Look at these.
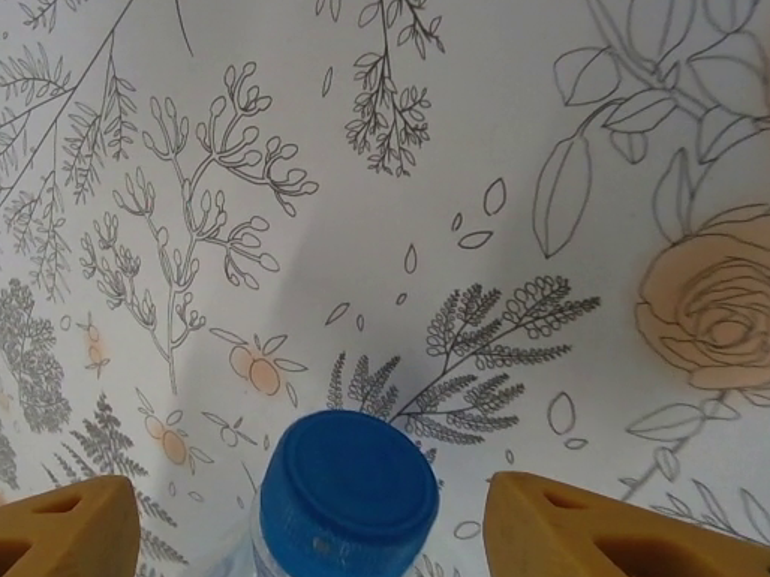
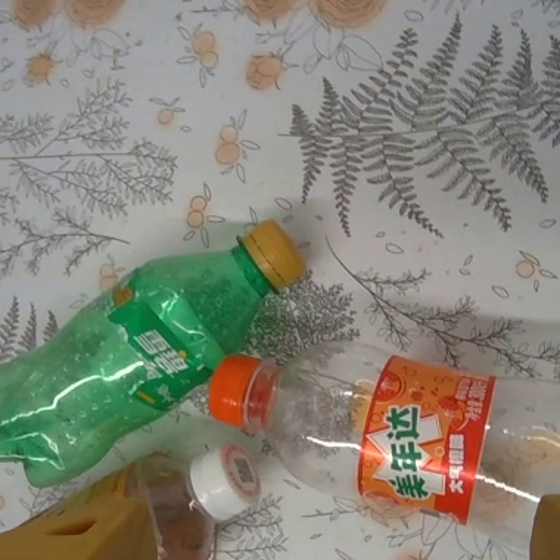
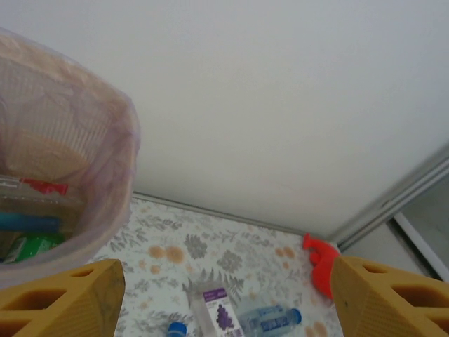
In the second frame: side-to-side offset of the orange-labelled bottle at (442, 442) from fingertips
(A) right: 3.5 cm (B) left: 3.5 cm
A
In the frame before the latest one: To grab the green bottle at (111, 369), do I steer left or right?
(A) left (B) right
A
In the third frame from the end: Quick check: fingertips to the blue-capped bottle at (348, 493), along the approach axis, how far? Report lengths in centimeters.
0.7 cm
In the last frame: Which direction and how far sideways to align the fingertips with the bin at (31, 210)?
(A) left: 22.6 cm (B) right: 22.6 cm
A
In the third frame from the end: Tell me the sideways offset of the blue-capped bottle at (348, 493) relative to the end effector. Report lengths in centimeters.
right: 0.6 cm
